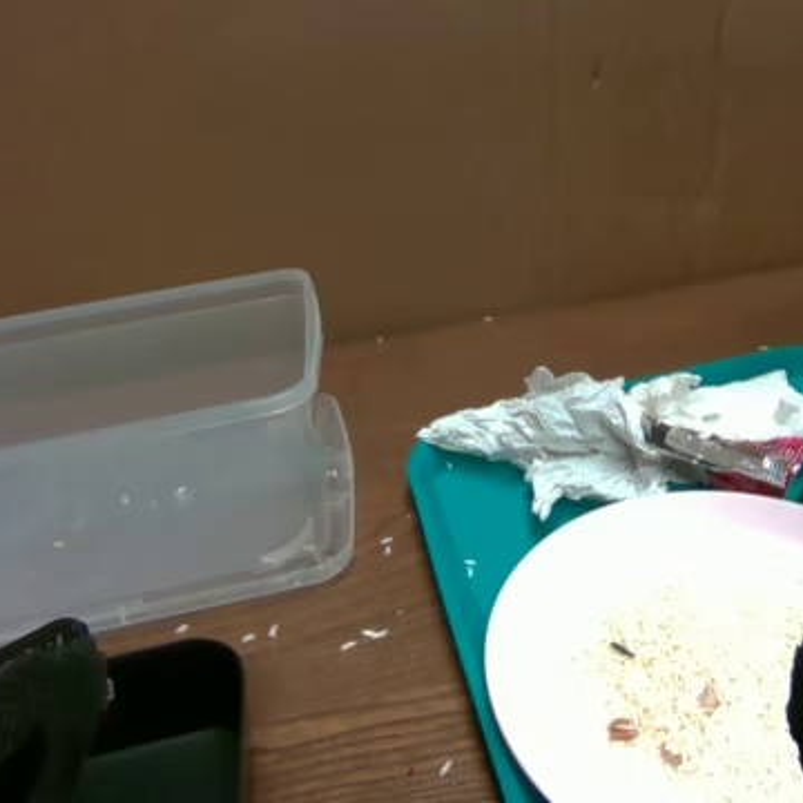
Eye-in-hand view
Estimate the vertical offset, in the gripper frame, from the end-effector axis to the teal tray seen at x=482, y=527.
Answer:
Down 6.0 inches.
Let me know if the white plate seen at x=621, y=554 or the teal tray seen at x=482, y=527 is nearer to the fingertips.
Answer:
The white plate.
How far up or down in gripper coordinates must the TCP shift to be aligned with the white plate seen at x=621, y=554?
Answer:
Down 5.2 inches.
